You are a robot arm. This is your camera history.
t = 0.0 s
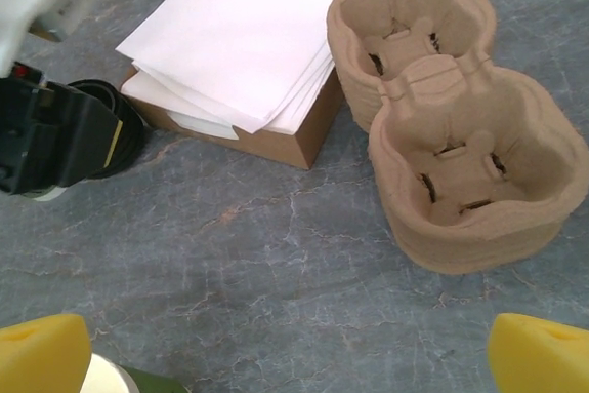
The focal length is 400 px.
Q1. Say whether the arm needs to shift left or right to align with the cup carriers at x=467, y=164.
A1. Right

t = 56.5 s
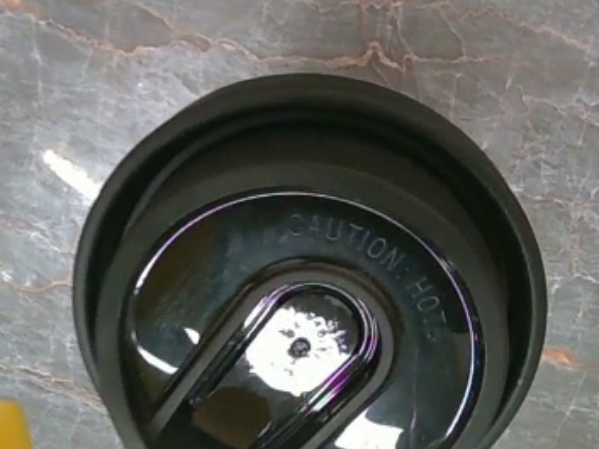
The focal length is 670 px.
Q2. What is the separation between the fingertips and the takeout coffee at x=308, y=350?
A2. 22 millimetres

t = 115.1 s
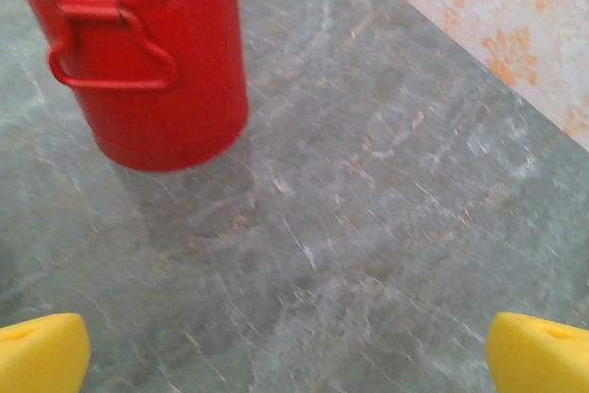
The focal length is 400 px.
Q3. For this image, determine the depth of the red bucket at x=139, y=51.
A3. 147 millimetres

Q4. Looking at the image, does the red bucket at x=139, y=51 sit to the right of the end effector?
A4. No

